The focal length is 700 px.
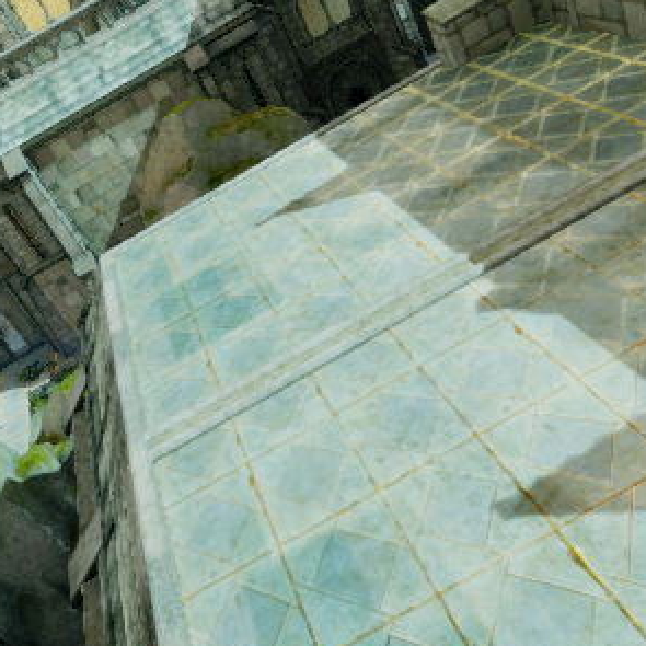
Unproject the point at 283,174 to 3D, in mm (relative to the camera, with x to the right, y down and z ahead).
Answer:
(-700, -2547, 11614)

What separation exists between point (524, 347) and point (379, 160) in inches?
180

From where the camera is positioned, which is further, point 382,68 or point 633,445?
point 382,68

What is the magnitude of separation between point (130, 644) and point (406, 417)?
366 centimetres

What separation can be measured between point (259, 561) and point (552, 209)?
4.96 meters

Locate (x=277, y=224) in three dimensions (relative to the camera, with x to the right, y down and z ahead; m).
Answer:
(-0.73, -1.53, 10.50)

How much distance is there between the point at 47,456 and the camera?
17.5 metres

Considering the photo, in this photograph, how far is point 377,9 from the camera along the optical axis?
82.7 feet

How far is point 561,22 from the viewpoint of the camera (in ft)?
38.2

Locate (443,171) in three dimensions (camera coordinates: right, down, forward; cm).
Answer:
(158, -212, 981)

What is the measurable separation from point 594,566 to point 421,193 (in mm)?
5347

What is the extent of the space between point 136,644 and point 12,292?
21674mm

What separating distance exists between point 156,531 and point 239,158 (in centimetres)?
1589

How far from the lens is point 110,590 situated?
27.8ft

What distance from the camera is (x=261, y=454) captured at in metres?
7.33

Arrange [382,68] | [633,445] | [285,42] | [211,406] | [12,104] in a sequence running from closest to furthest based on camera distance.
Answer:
1. [633,445]
2. [211,406]
3. [12,104]
4. [285,42]
5. [382,68]

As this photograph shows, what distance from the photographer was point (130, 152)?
22994 mm

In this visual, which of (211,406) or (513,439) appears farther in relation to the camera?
(211,406)

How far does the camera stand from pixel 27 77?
21.3 meters

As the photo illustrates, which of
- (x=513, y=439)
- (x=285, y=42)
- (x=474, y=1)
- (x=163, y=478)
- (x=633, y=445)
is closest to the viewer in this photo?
(x=633, y=445)

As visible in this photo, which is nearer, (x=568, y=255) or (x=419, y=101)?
(x=568, y=255)

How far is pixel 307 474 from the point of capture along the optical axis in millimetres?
6949

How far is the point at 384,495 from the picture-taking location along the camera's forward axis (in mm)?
6494
